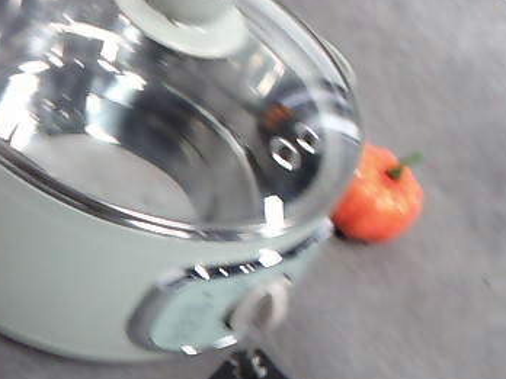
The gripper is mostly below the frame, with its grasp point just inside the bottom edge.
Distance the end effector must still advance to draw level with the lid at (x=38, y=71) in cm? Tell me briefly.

About 30 centimetres along the axis.

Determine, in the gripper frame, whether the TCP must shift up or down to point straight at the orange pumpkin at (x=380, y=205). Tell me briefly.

The gripper should go down.

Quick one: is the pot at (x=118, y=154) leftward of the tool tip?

Yes.

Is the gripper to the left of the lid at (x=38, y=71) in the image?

No.

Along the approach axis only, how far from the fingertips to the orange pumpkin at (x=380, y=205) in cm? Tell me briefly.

Approx. 37 centimetres.

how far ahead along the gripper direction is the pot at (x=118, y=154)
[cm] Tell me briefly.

Around 35 centimetres forward.

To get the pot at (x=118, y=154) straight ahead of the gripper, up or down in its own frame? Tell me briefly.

You'd move down.

